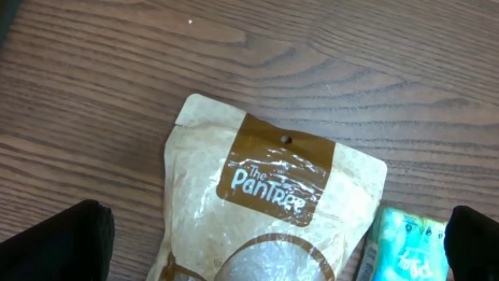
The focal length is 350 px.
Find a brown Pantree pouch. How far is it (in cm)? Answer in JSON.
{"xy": [273, 192], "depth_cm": 22.9}
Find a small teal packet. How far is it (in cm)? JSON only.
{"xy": [405, 265], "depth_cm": 22.9}
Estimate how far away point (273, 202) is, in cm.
22.9
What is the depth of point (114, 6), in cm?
26.5
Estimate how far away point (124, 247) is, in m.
0.239
